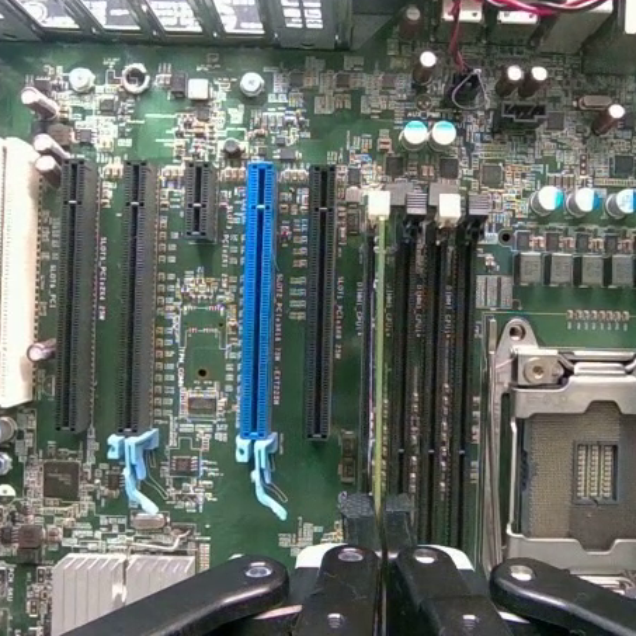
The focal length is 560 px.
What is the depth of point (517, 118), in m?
0.182
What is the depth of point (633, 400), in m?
0.182
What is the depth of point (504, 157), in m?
0.190
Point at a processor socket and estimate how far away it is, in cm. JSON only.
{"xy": [595, 459], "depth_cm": 18.7}
